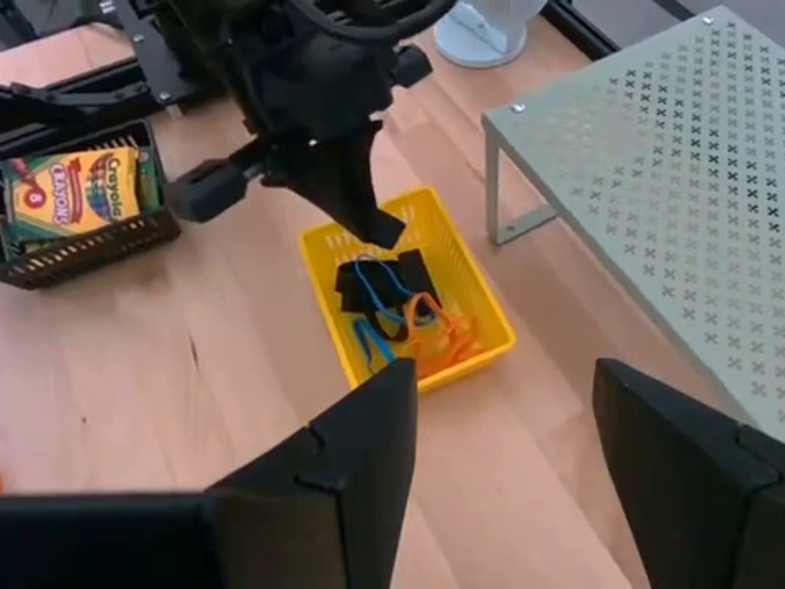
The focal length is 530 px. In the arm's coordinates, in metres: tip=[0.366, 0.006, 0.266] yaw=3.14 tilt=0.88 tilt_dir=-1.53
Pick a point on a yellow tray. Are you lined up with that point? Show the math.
Yellow tray: at (331, 247)
Going straight down, the gripper lands at: (498, 531)
Gap right in the image ≈ -0.126 m
Gap up in the image ≈ 0.201 m
Image right, in the arm's axes = (cos(yaw), sin(yaw)) = (cos(3.14), sin(3.14)) = (-1.000, 0.002)
Image up, in the arm's axes = (-sin(yaw), cos(yaw)) = (-0.002, -1.000)
Move = gap right · image right + gap up · image up = -0.126 · (-1.000, 0.002) + 0.201 · (-0.002, -1.000) = (0.126, -0.201) m
Target = tip + move = (0.366, 0.006) + (0.126, -0.201) = (0.492, -0.195) m
Distance to move = √(0.126² + (-0.201)²) = 0.237 m
Lined up (within 0.02 m)? 0.237 ≥ 0.02, so no
